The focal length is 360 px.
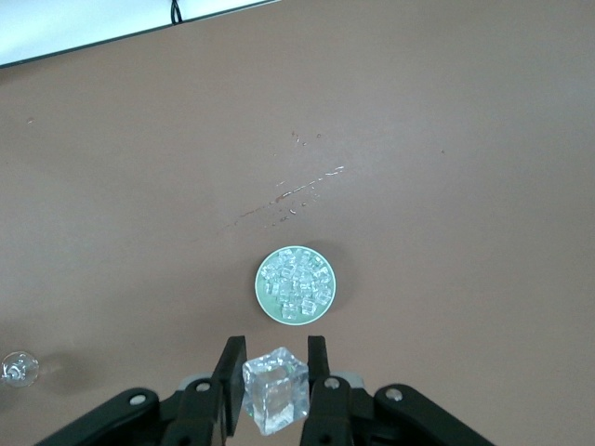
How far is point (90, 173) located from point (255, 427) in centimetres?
55.8

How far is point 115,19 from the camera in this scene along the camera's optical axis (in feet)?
2.020

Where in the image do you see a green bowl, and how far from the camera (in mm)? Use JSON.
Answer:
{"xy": [296, 283], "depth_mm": 621}

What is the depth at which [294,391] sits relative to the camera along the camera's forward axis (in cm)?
14.9

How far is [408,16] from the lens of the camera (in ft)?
2.049

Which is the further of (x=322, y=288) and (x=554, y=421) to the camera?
(x=554, y=421)

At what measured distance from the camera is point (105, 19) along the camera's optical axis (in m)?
0.614

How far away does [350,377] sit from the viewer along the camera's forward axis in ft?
0.489

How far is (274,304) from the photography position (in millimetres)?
618

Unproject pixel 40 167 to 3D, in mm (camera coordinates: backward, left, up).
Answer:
(-642, 467, 102)

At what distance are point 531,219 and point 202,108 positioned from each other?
62.4cm

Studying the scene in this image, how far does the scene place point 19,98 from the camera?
2.083 ft

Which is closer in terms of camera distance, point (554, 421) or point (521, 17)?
point (521, 17)

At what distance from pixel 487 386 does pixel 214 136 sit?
2.236 feet

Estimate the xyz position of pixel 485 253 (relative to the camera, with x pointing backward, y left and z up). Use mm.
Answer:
(-649, -338, -52)

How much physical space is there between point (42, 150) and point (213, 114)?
0.315 meters

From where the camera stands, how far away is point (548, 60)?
0.628 meters
